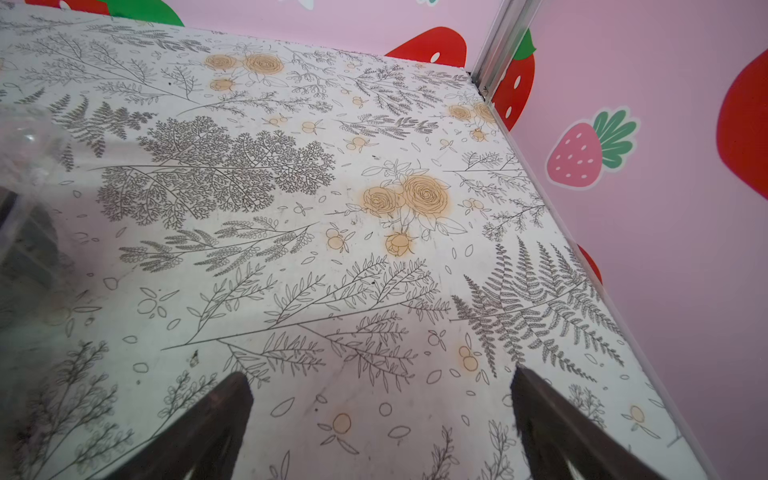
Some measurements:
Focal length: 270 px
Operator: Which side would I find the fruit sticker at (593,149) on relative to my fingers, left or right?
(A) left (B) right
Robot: (B)
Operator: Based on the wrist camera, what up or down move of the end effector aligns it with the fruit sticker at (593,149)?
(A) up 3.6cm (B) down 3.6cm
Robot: (A)
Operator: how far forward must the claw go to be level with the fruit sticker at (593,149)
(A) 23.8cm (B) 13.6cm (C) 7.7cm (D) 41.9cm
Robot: (A)
